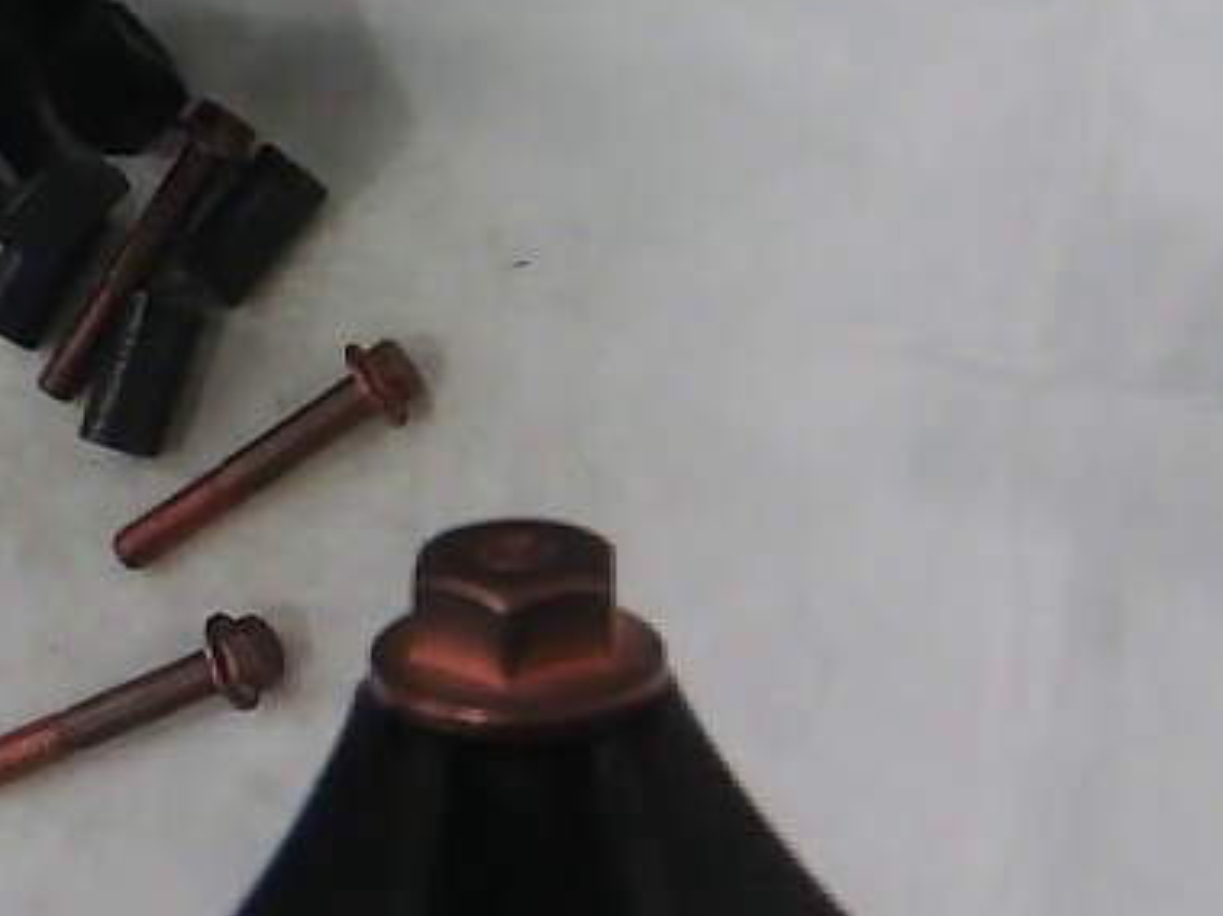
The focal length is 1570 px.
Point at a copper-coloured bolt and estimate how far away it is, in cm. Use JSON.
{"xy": [217, 140], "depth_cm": 34.0}
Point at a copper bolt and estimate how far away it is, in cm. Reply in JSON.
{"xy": [240, 666], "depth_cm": 31.4}
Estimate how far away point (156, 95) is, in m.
0.347
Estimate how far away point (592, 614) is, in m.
0.101
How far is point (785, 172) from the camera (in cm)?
33.2
